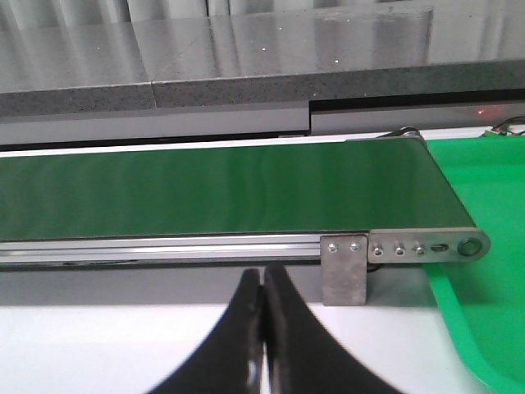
Operator: Suppose the green plastic tray at (480,295) gets bumped leftward in the photo. Does that move it toward the centre?
Robot: Yes.
Operator: Is the gripper's right side, from the camera's view, the side facing the metal bracket at (343,252)?
Robot: Yes.
Operator: To put the green plastic tray at (480,295) at the image centre by turning the camera, should the camera turn right or left?
Robot: Right.
Operator: Is the metal bracket at (343,252) lost if only the left half of the frame is kept?
Robot: Yes.
